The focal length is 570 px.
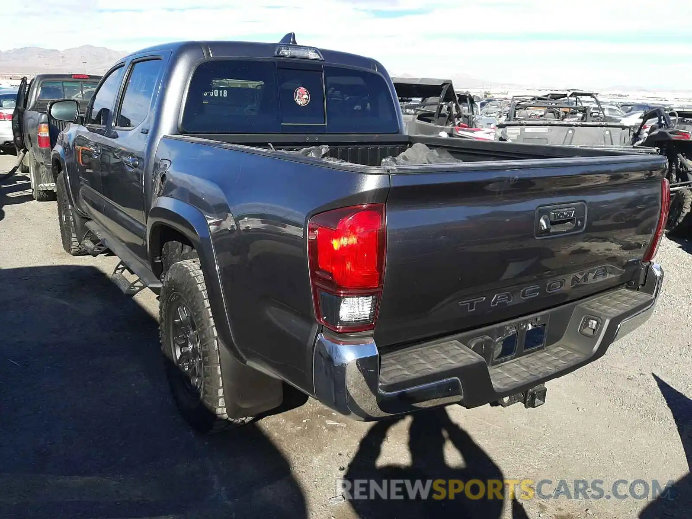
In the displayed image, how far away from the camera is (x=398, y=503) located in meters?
2.72

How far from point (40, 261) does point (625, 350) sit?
5815 millimetres

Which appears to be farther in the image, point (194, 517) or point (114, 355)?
point (114, 355)

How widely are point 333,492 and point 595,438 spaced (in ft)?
5.19

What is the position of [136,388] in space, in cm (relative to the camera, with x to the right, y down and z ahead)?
(-134, 82, 366)

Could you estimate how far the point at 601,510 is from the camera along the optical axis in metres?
2.73

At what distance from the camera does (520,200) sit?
2.35m

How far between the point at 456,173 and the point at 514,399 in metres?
1.26

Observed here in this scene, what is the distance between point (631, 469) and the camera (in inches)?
119

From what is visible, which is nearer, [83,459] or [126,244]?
[83,459]

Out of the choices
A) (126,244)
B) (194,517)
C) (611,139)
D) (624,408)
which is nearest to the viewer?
(194,517)

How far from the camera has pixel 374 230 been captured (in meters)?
2.02

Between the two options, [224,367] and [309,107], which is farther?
[309,107]

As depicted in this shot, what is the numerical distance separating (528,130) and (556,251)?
7613 millimetres

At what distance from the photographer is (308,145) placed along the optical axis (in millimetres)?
4090

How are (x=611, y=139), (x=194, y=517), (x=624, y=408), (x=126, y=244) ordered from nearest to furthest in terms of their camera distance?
(x=194, y=517) → (x=624, y=408) → (x=126, y=244) → (x=611, y=139)

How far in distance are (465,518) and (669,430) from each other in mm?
1559

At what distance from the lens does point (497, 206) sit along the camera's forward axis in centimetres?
229

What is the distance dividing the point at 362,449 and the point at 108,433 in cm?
141

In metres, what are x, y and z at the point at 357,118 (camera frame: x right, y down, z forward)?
(0.08, -1.09, 4.40)

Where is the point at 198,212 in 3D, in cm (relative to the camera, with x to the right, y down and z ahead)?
(-72, -23, 281)

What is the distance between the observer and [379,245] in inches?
80.3

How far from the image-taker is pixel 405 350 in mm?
2314
